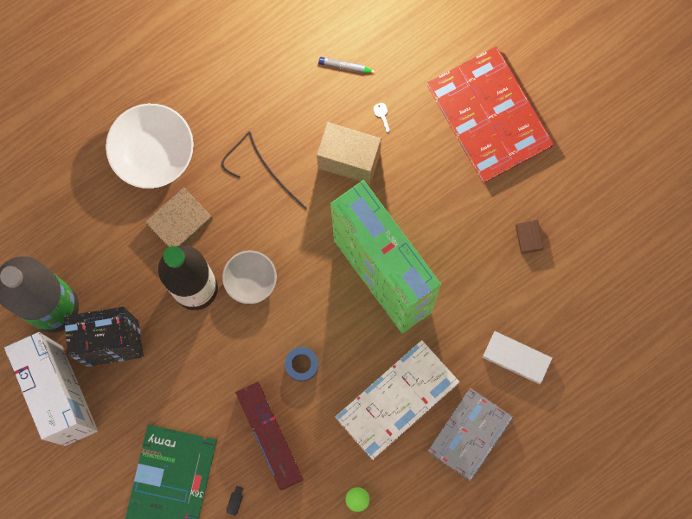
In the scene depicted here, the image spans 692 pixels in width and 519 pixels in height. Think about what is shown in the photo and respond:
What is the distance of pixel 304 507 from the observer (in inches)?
96.59

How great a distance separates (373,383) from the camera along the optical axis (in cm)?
244.8

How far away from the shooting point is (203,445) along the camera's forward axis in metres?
2.46

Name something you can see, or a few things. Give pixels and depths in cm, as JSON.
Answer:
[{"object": "box", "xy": [269, 436], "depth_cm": 243.0}]

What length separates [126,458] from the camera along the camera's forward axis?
2.47 m

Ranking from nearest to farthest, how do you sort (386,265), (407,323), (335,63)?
1. (386,265)
2. (407,323)
3. (335,63)

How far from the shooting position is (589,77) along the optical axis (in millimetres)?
2578

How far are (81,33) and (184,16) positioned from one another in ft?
0.59

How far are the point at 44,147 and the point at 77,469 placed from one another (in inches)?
21.70

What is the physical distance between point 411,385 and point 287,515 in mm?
294

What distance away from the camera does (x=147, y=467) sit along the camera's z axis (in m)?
2.46

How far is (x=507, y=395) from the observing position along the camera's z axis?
8.145 ft

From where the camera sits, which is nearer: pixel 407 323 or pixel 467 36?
pixel 407 323

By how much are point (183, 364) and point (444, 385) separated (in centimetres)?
43.5

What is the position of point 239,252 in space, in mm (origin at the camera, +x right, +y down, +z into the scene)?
(-180, -12, 2530)

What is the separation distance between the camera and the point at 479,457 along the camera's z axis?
2441 millimetres

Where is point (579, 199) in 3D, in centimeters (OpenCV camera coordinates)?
(39.7, -10.2, 254.0)

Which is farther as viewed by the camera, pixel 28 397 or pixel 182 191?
pixel 182 191
